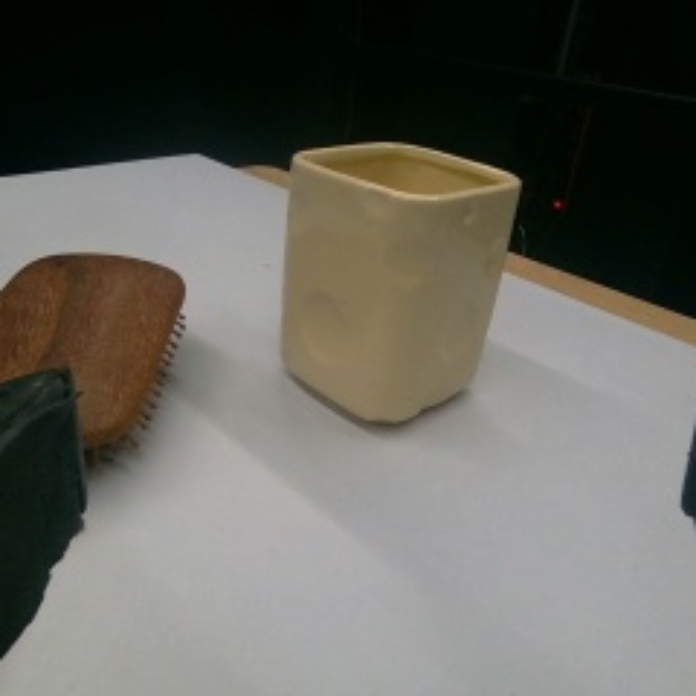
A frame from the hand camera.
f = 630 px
[request] To stop the hairbrush from being pushed sideways into the cup, which side of the hairbrush should a stopper go on, right or left, as the camera sees it?
(a) right
(b) left
[reply] a
[request] Which way, left or right, is the wrong direction to pan the camera to centre the hairbrush?
(a) left
(b) right
[reply] b
